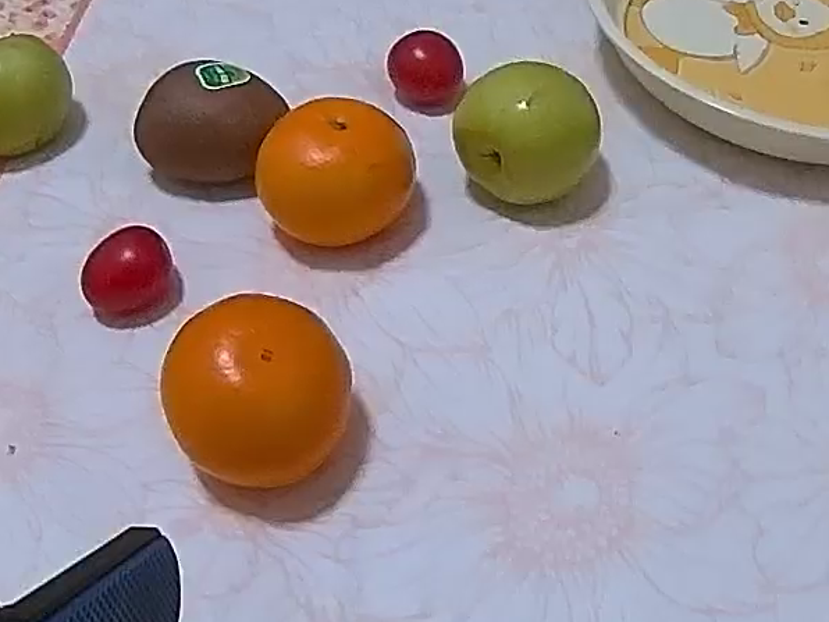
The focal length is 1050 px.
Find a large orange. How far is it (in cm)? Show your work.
Position in the image: (259, 381)
Edges: (255, 294), (255, 487)
Span in pixels = 487 - 294 = 193 px
Actual span ≈ 5.7 cm
Depth = focal length * actual span / span in pixels = 1050 * 5.7 / 193 = 31.0 cm
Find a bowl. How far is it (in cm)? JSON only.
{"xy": [800, 29], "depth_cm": 46.9}
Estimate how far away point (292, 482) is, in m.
0.315
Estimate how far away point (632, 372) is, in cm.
34.6
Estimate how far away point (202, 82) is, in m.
0.383
